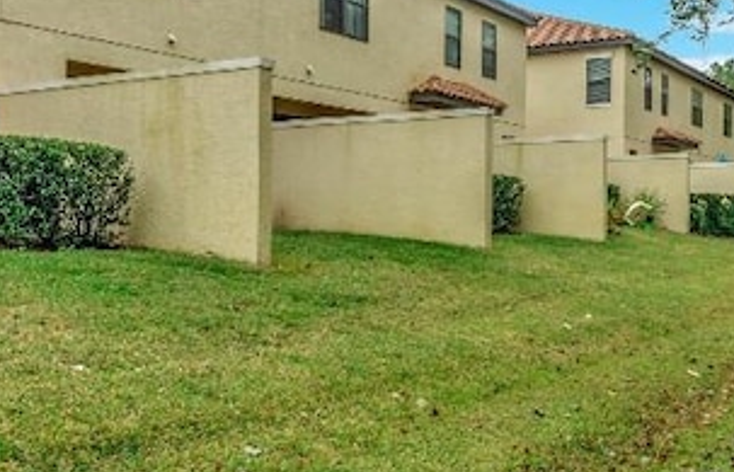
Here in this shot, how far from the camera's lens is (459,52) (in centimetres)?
2401

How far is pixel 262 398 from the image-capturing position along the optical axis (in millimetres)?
6302

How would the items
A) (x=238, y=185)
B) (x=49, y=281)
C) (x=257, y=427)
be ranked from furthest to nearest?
(x=238, y=185), (x=49, y=281), (x=257, y=427)

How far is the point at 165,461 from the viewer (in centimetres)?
518

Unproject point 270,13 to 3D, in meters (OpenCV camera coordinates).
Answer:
(-1.86, -4.30, 17.77)

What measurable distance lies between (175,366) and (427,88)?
1619cm

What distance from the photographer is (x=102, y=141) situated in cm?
1178

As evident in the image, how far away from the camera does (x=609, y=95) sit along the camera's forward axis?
99.0 feet

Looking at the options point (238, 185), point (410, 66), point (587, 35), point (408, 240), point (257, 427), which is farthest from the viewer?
point (587, 35)

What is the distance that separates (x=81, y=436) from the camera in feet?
17.3

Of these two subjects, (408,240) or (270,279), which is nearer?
(270,279)

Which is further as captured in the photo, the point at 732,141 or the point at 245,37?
the point at 732,141

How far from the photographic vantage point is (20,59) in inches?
535

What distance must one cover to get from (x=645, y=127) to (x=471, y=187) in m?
19.5

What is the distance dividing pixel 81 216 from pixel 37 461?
634 centimetres

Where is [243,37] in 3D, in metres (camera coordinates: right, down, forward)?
(-2.29, -3.70, 17.19)

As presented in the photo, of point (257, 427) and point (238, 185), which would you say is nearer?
point (257, 427)

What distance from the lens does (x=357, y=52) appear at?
2027 cm

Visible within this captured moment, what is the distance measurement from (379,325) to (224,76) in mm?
3663

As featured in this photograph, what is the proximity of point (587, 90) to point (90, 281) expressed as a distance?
2470 cm

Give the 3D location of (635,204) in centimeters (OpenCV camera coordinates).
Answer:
(726, -86, 2470)

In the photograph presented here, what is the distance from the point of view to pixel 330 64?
64.1 ft

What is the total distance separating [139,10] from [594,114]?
1894 cm
